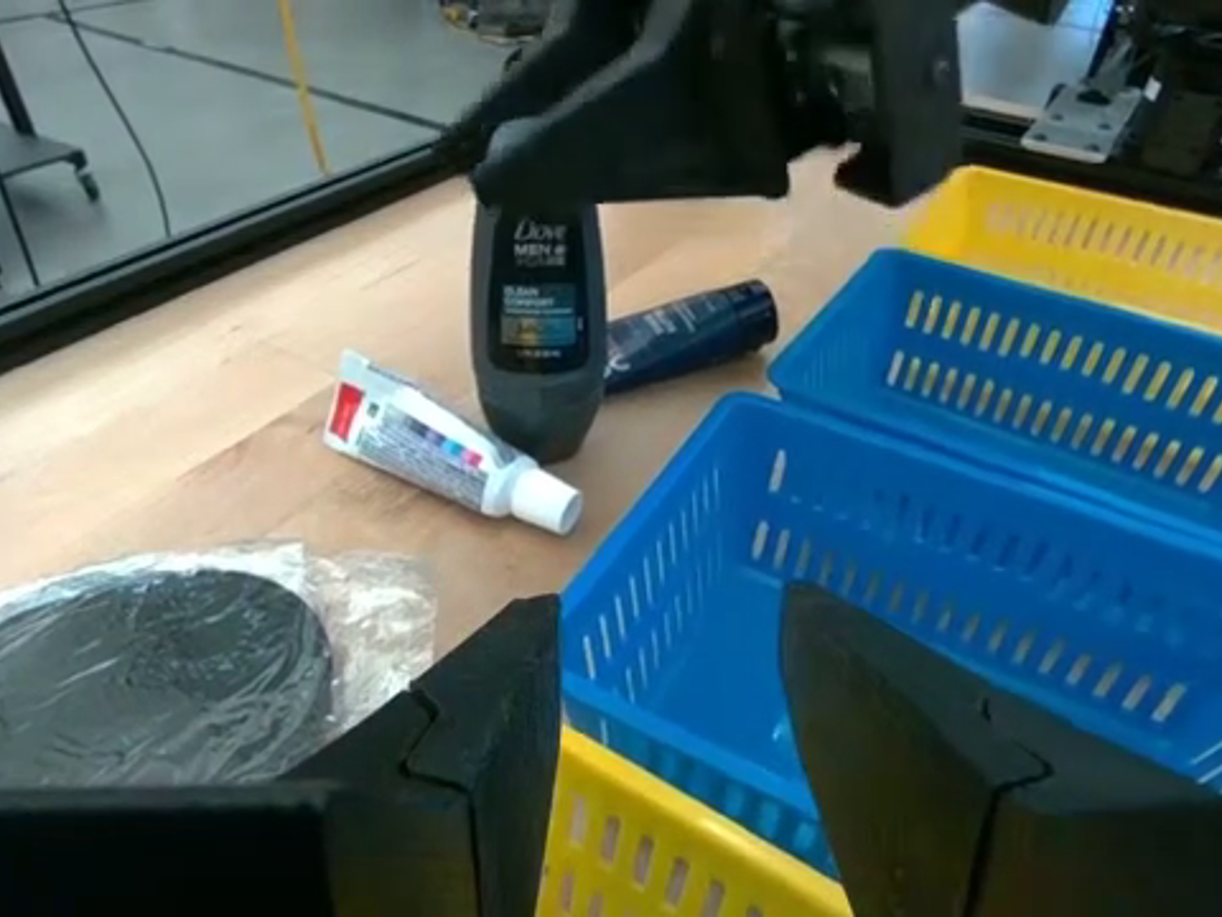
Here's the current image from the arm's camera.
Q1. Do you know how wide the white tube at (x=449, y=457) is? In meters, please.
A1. 0.027

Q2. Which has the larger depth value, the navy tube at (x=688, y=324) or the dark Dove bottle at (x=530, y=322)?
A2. navy tube

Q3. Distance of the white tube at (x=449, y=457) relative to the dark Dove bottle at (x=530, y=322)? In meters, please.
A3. 0.051

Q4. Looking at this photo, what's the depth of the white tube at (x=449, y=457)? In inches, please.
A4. 10.6

